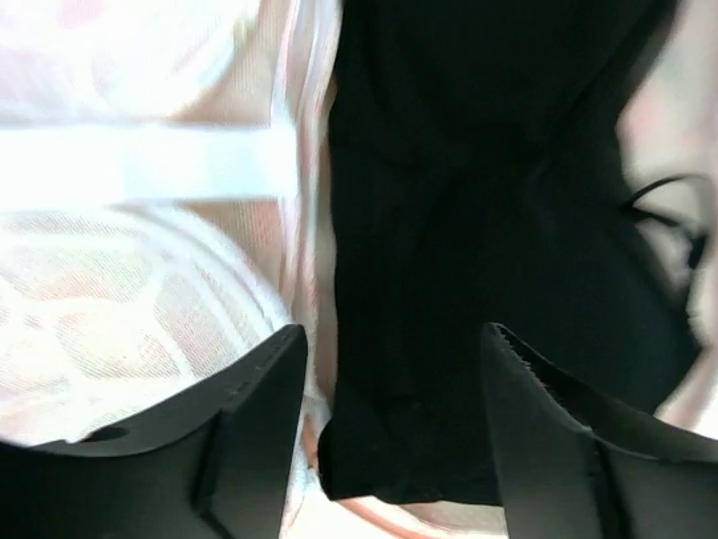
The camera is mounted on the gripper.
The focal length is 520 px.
**How distant is the point at (304,173) from the point at (181,494), in millimetres?**
about 123 mm

**How distant is the point at (413,65) from the point at (129,449), in millimetres?**
about 155 mm

**How distant is the point at (437,493) from the point at (434,162), in millimetres?**
about 127 mm

**When you look at this photo, can you tell me which of the two, the point at (304,173) or the point at (437,493), is positioned farther away from the camera that took it?**
the point at (437,493)

**30 mm — is the point at (181,494) closer than that to the camera? (Y/N)**
N

